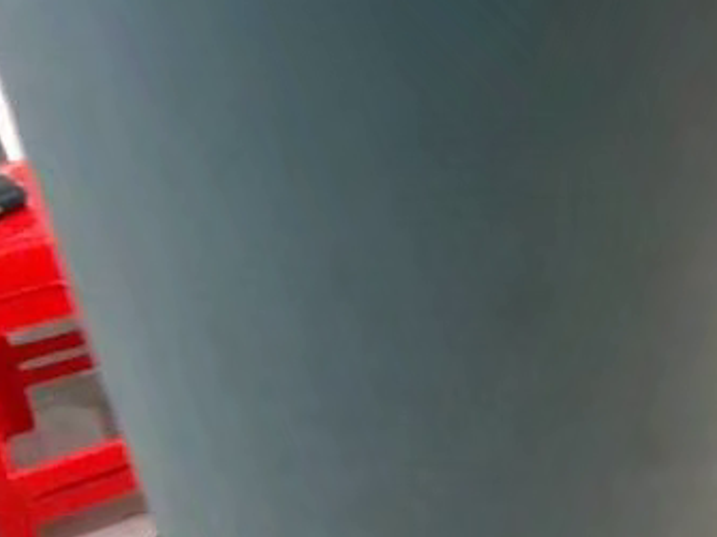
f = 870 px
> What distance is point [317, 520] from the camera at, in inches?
around 2.0 inches
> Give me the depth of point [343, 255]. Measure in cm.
around 4.2 centimetres
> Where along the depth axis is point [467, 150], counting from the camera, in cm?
around 3.9 centimetres
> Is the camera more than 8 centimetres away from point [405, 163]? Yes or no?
no
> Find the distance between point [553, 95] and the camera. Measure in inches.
around 1.5 inches
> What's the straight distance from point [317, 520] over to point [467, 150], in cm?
around 2.4 centimetres
